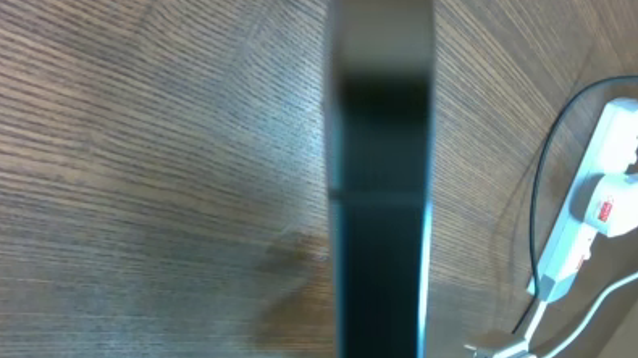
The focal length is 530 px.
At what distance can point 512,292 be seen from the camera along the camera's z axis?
0.48 metres

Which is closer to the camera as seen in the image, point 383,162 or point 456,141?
point 383,162

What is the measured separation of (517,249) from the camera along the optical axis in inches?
17.34

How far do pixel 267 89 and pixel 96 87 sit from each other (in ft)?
0.21

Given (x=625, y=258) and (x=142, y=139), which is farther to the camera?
(x=625, y=258)

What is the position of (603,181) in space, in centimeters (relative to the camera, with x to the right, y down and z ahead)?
(23.8, 0.1, 41.4)

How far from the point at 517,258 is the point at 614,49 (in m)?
0.19

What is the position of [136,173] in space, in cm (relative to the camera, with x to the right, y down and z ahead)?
(-6.8, -0.2, 20.8)

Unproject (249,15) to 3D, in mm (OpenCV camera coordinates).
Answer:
(-25, -61, 206)

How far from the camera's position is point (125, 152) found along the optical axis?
202 millimetres

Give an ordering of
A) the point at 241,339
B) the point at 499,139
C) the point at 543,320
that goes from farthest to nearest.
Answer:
the point at 543,320 > the point at 499,139 > the point at 241,339

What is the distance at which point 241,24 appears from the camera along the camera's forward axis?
206 mm

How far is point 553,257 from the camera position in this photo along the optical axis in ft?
1.54

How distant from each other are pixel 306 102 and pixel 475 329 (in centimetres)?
32.5

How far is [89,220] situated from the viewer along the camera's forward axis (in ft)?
0.68

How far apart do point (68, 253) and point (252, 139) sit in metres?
0.08

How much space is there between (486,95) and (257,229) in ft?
0.53

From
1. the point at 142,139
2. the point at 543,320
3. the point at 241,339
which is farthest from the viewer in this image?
the point at 543,320

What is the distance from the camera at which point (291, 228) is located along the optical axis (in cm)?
26.8

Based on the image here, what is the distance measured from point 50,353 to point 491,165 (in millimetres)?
275

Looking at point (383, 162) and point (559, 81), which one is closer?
point (383, 162)

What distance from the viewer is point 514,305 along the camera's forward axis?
49.5 cm

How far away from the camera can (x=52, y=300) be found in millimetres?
212
